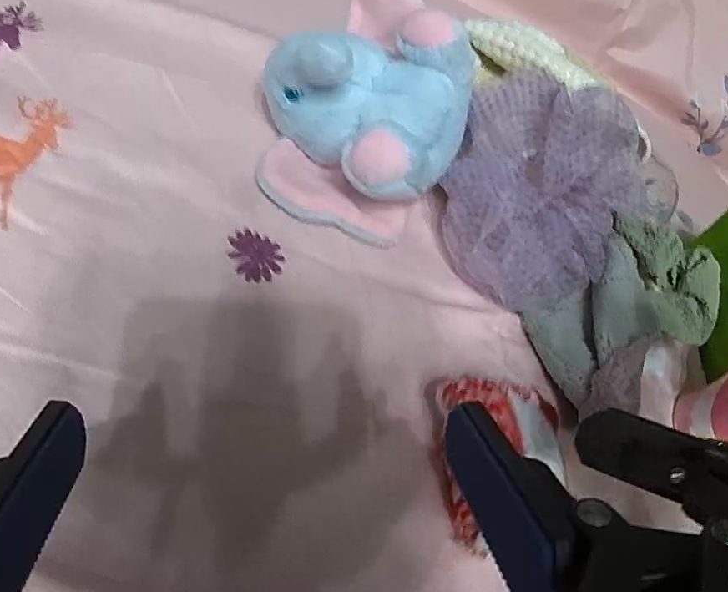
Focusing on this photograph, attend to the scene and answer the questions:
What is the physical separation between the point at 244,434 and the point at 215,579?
0.052 metres

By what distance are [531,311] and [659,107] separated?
511 mm

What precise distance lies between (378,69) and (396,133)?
40 mm

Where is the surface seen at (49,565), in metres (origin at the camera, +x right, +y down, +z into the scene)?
(-0.090, 0.085, 0.118)

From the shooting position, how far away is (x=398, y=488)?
0.186m

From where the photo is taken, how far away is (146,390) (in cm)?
16.1

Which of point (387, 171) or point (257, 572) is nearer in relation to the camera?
point (257, 572)

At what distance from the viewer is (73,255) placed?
0.169 metres

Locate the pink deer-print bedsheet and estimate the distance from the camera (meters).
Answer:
(20, 309), 0.150 meters

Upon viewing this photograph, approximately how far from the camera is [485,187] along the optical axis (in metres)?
0.223

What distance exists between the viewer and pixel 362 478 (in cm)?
18.2

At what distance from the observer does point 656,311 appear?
25.2 cm

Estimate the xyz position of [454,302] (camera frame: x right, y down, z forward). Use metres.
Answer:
(0.043, 0.003, 0.243)

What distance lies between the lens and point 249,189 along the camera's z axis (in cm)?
22.1

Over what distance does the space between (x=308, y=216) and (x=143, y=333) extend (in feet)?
0.298

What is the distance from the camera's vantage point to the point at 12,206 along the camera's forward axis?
164mm

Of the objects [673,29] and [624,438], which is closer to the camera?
[624,438]

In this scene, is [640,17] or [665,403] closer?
[665,403]
